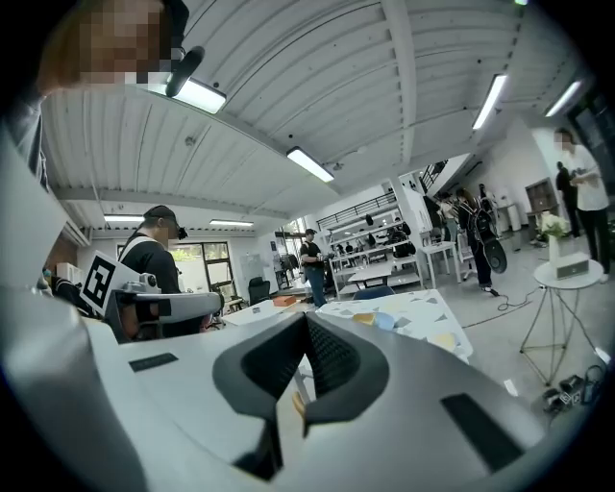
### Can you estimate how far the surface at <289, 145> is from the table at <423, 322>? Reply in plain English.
It's about 8.1 feet.

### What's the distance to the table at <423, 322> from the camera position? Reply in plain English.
1.5 feet or so.

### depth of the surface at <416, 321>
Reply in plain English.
Maybe 1.6 feet.

